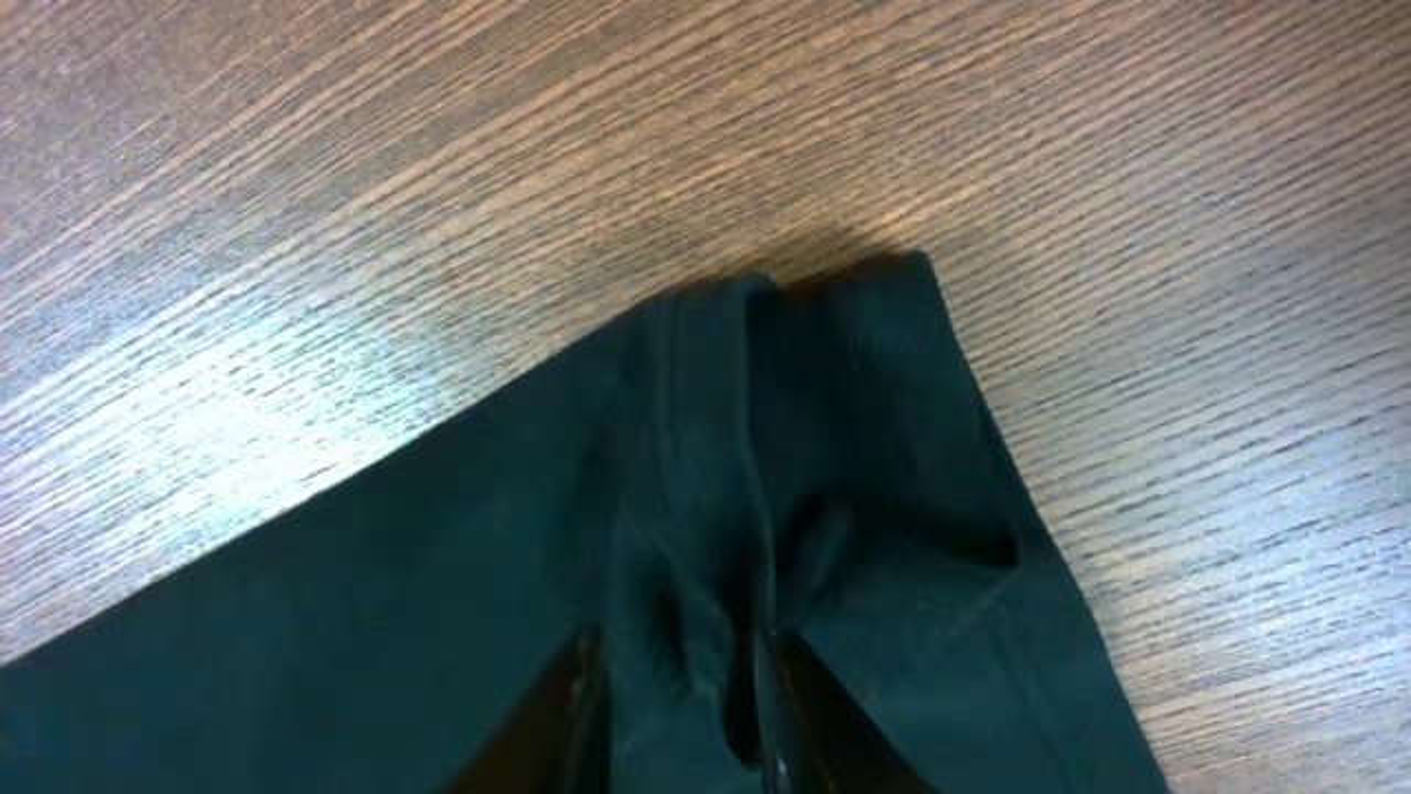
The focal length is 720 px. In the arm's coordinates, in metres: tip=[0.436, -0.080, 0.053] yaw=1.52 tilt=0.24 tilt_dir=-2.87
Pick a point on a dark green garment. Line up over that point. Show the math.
Dark green garment: at (741, 453)
Spot straight below the gripper: (719, 514)
Error right in the picture ≈ 0.004 m
Error up in the picture ≈ 0.013 m
Picture right, in the arm's axes = (cos(yaw), sin(yaw)) = (cos(1.52), sin(1.52)) = (0.051, 0.999)
Picture up, in the arm's axes = (-sin(yaw), cos(yaw)) = (-0.999, 0.051)
Move = error right * picture right + error up * picture up = 0.004 * (0.051, 0.999) + 0.013 * (-0.999, 0.051) = (-0.013, 0.005) m
Goal = tip + move = (0.436, -0.080) + (-0.013, 0.005) = (0.423, -0.075) m
Length of the move = sqrt((-0.013)^2 + 0.005^2) = 0.014 m
Lined up to begin with (within 0.02 m)? 0.014 < 0.02, so yes
